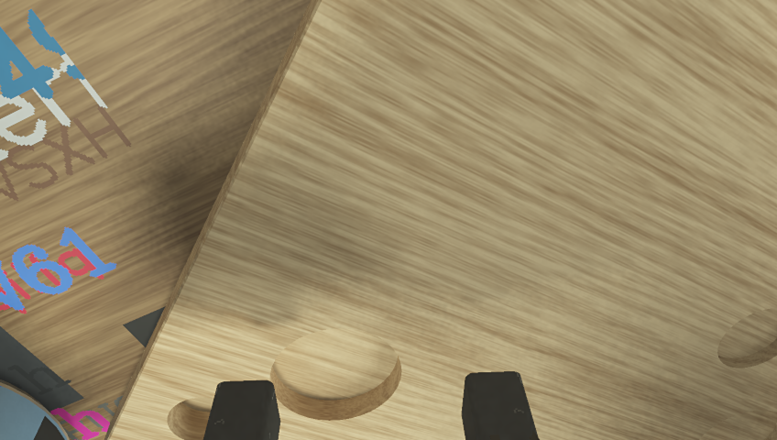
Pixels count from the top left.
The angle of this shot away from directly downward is 33°.
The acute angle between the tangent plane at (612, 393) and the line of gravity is 90°.
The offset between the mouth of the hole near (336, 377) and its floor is 0.007 meters.
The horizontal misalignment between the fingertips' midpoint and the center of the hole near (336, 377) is 0.023 meters.
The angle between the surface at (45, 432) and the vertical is 0°.
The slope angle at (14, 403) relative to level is 90°.
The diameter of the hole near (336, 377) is 0.035 meters.
